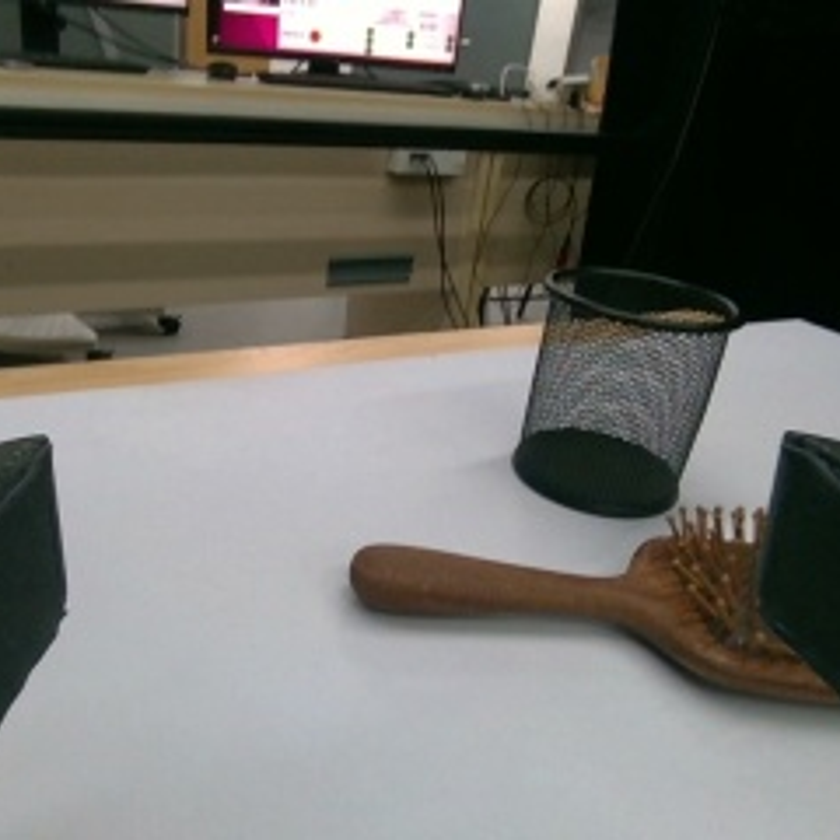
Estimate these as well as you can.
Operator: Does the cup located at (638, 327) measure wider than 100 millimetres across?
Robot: no
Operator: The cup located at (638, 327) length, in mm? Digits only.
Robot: 124
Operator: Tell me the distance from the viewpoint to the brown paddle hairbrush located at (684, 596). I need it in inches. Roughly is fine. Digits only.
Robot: 11
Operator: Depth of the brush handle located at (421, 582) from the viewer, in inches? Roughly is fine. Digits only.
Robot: 11
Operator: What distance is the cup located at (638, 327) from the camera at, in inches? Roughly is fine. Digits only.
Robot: 13
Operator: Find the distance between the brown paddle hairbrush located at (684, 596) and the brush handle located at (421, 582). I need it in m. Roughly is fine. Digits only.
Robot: 0.10
